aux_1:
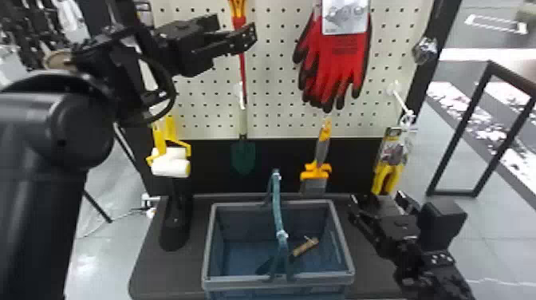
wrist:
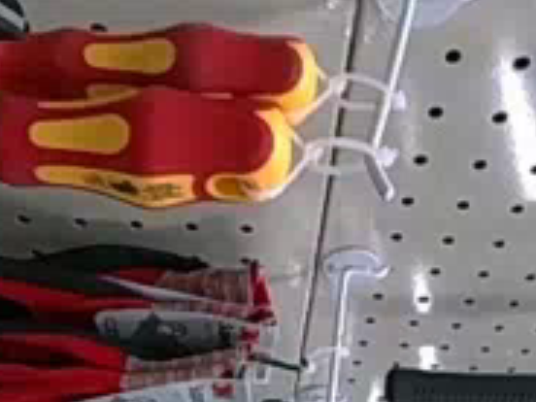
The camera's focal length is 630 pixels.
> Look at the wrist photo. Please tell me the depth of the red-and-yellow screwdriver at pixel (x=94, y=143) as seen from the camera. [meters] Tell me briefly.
The red-and-yellow screwdriver at pixel (x=94, y=143) sits 0.162 m from the camera.
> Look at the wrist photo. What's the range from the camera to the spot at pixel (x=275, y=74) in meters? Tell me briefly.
Seen from the camera, the spot at pixel (x=275, y=74) lies at a depth of 0.182 m.
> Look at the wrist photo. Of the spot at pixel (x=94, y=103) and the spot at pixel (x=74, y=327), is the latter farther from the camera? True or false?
True
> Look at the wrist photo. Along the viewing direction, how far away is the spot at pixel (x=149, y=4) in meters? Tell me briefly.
Seen from the camera, the spot at pixel (x=149, y=4) lies at a depth of 0.244 m.
